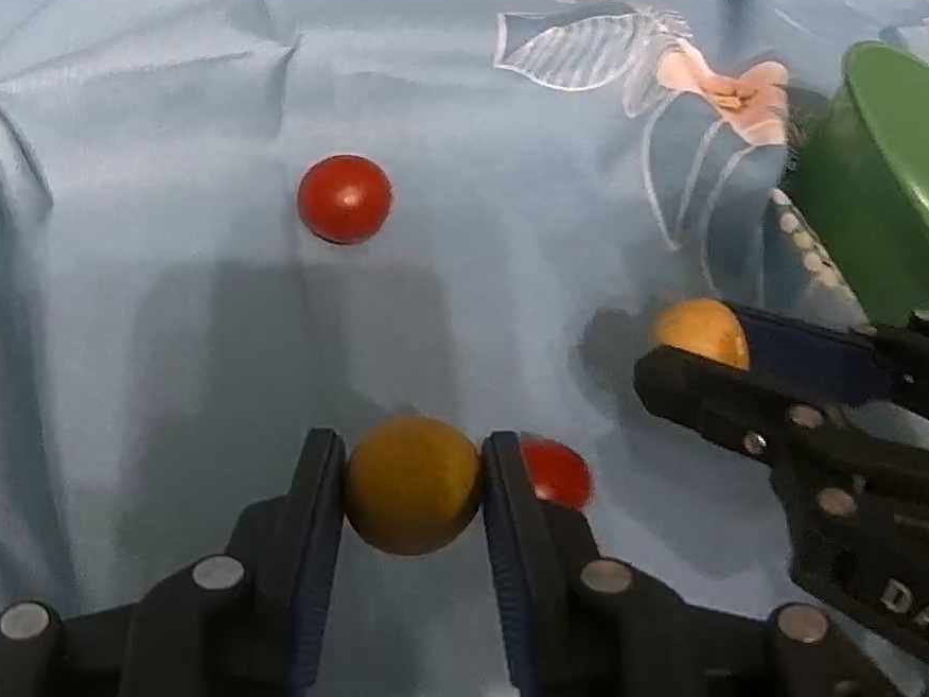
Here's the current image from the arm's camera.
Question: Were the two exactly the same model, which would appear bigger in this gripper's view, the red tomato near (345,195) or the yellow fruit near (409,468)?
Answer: the yellow fruit

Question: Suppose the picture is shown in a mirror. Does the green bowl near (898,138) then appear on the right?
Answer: no

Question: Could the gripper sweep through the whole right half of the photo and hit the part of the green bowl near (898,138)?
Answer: yes

